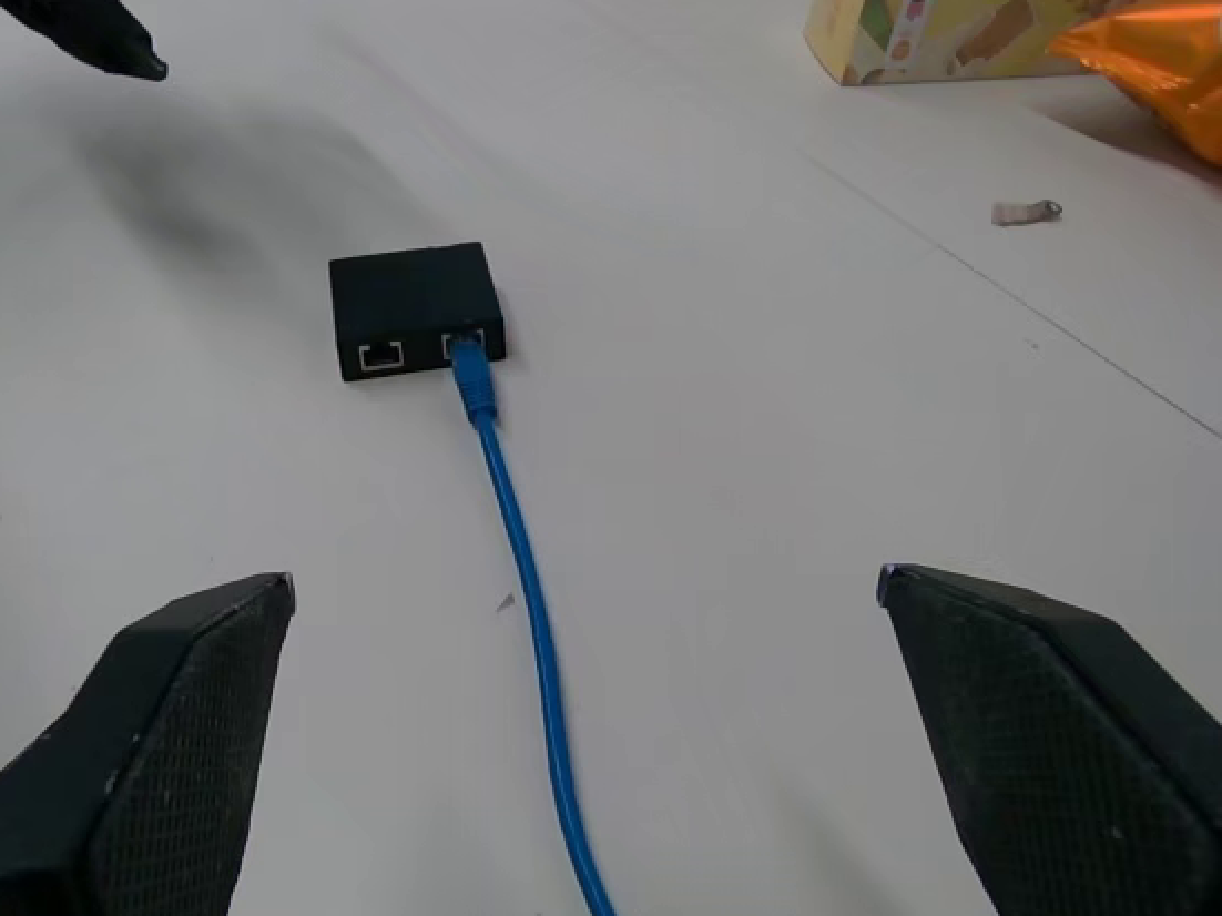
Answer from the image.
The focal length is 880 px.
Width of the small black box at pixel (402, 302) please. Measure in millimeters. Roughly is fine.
53 millimetres
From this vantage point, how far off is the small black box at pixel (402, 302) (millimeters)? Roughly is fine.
287 millimetres
